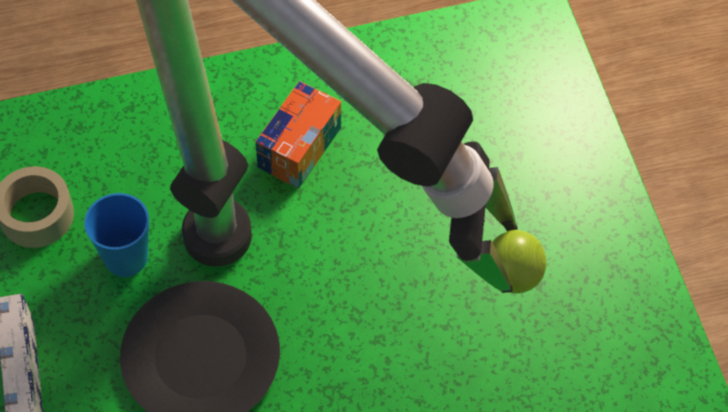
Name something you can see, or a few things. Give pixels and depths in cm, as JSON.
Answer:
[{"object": "plate", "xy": [200, 350], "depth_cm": 206.3}]

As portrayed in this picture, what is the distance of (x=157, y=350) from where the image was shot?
6.764 feet

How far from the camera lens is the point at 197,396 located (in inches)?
79.93

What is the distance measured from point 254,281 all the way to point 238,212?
3.90 inches

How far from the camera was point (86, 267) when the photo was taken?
2.126 metres

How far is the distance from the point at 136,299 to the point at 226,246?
0.143 m

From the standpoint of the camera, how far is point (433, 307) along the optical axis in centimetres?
210.5

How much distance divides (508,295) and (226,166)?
440mm

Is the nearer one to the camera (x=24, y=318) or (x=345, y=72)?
(x=345, y=72)

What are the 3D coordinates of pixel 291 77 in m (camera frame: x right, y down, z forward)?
(-0.109, -0.192, 2.288)

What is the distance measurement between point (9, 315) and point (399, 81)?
70.6 cm

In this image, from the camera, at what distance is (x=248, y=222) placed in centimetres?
212.6

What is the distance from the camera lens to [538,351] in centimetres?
207.5

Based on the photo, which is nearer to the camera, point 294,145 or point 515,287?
point 515,287

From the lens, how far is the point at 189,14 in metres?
1.710

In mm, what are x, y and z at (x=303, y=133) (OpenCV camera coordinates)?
(-85, -102, 2155)

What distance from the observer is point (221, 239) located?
210.0cm

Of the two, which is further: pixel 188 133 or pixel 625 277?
pixel 625 277
